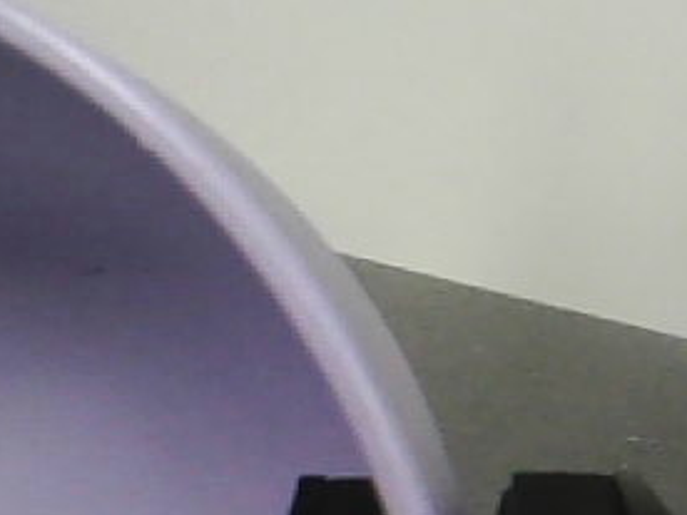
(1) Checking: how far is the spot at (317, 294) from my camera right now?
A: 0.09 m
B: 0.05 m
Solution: A
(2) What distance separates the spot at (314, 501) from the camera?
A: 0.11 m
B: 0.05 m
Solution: A
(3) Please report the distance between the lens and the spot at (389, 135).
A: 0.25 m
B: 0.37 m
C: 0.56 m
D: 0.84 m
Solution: D
